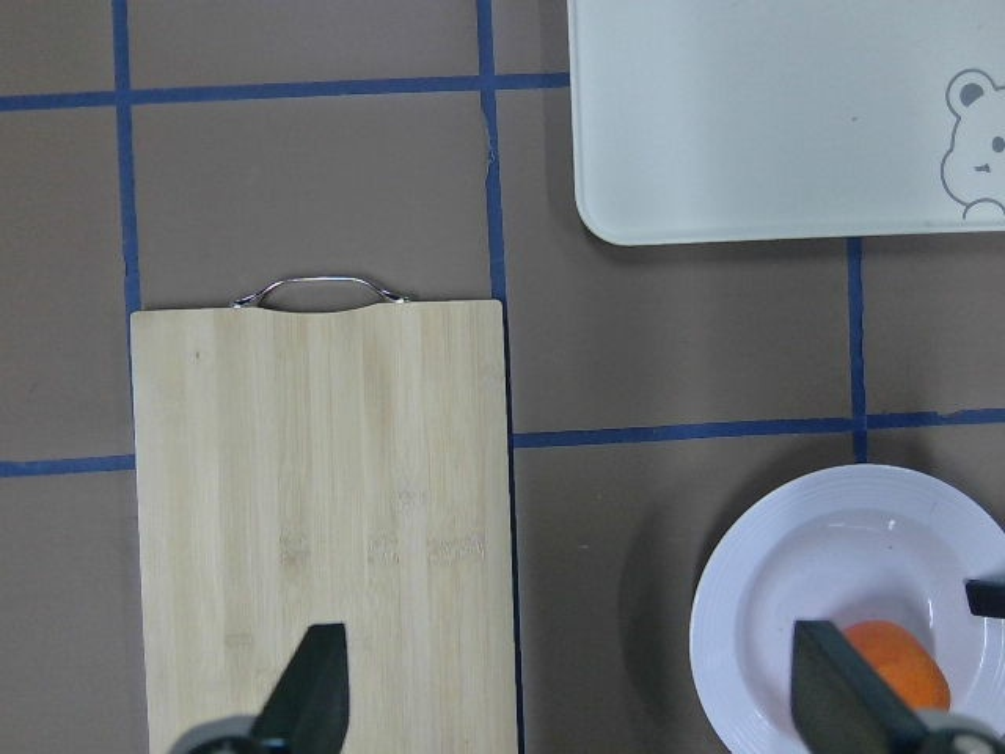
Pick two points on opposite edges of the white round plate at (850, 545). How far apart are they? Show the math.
Actual span ~ 18.7 cm
Opposite edges: (693, 609), (968, 609)
Apparent span = 968 - 693 = 275 px
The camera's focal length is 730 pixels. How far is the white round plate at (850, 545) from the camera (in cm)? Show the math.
Distance from the camera = focal length * actual span / apparent span = 730 * 18.7 / 275 = 49.6 cm
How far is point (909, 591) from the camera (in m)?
0.490
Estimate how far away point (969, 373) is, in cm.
49.6
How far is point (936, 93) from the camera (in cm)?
48.8
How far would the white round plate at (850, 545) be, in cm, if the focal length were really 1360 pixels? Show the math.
Distance from the camera = focal length * actual span / apparent span = 1360 * 18.7 / 275 = 92.5 cm
